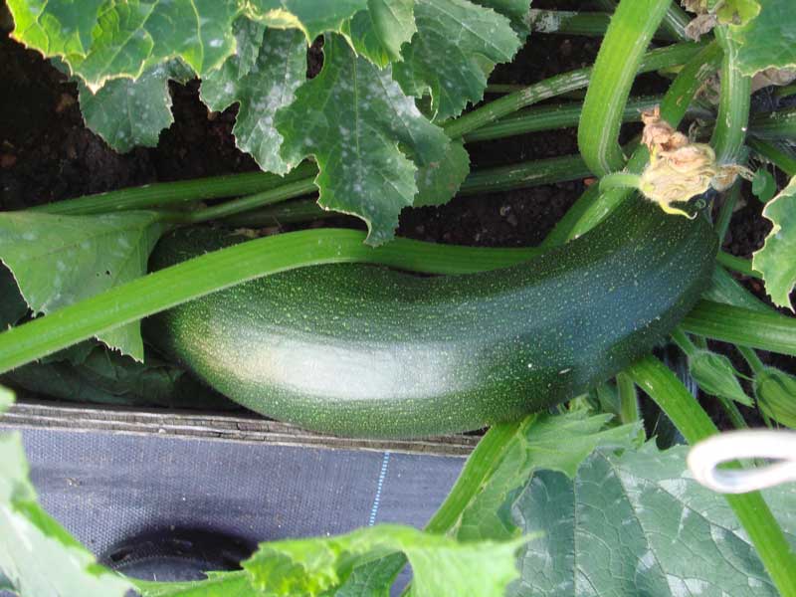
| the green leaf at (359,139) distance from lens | 0.764 m |
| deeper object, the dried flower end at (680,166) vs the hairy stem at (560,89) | the hairy stem |
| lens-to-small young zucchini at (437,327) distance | 0.785 m |
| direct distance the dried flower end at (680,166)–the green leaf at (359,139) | 0.180 m |
